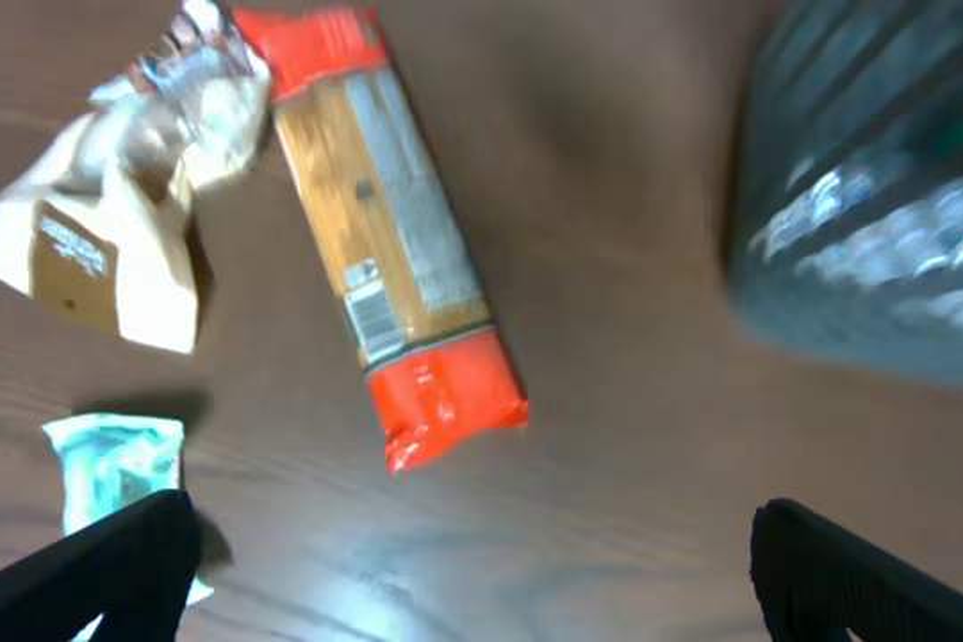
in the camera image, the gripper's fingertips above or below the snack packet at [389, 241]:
below
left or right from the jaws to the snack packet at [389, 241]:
left
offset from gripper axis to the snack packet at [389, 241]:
left 51 millimeters; down 38 millimeters
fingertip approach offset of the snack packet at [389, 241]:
263 millimeters
